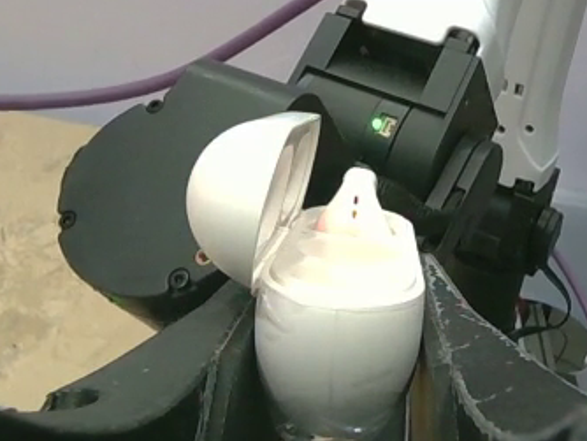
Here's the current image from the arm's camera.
- distance from camera to pixel <243, 141>: 10.9 cm
- range to pixel <101, 81>: 82.3 cm
- pixel <482, 125> depth: 25.4 cm
- estimated 3D distance, pixel <482, 125> to pixel <222, 227>: 18.0 cm
- pixel <512, 278> depth from viewpoint: 49.2 cm
- camera depth of pixel <222, 227>: 9.9 cm
